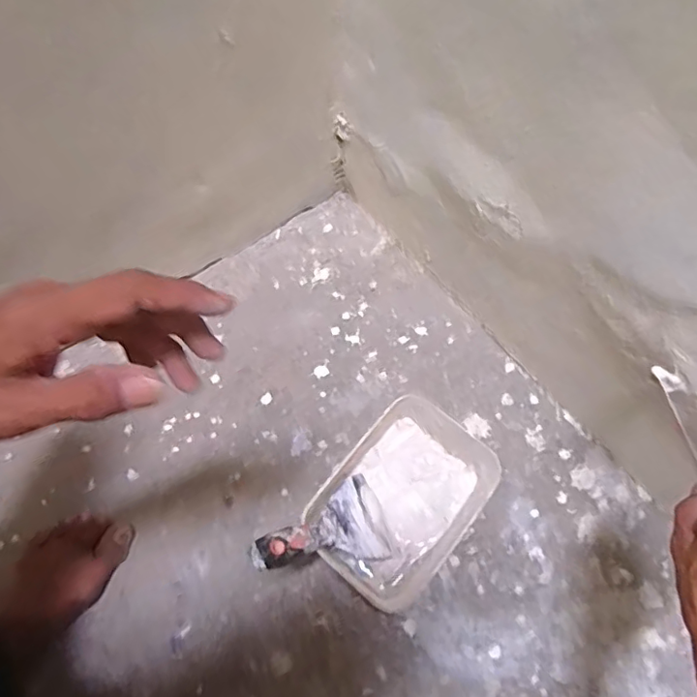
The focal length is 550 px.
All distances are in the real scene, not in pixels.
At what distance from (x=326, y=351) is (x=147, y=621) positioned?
1.206 feet

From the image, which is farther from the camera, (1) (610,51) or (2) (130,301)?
(1) (610,51)

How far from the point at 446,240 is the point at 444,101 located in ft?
0.573

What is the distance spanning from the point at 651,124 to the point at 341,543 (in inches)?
17.81

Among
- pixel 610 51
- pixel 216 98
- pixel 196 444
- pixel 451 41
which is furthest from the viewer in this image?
pixel 196 444

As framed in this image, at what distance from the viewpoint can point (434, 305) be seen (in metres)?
0.746

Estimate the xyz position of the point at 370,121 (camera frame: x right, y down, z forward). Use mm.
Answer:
(25, -260, 619)

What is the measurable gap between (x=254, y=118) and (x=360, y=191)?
0.261 metres

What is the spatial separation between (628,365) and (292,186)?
433 millimetres

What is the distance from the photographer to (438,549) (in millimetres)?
632

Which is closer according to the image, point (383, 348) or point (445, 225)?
point (445, 225)

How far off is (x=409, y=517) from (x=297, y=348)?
9.73 inches

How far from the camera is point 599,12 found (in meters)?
0.351

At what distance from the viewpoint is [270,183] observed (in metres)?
0.678

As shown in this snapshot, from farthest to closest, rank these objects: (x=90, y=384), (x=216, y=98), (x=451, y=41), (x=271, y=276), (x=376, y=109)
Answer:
(x=271, y=276) > (x=376, y=109) > (x=216, y=98) > (x=451, y=41) > (x=90, y=384)

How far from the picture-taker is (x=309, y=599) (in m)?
0.628

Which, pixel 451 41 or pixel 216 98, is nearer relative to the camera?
pixel 451 41

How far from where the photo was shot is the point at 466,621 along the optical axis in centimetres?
62.5

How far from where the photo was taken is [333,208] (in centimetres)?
79.4

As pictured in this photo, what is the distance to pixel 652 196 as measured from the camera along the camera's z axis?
1.335 ft

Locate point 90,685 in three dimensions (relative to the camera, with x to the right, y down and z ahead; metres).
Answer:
(-0.264, 0.343, 0.572)

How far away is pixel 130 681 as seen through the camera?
580 mm

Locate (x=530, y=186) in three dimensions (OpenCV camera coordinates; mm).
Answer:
(163, -146, 498)
